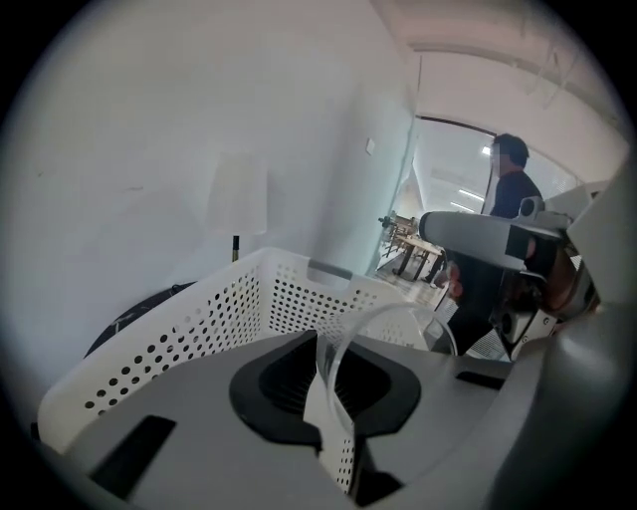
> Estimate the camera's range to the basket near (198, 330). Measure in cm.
13.8 centimetres
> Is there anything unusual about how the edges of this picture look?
Yes, the corners fade to black and the view is curved, as with a fisheye lens.
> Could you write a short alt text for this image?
A wide-angle view past a gripper shows a white perforated basket near a pale wall, with a person in dark clothes standing in the background.
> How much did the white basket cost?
The photo can't tell me that.
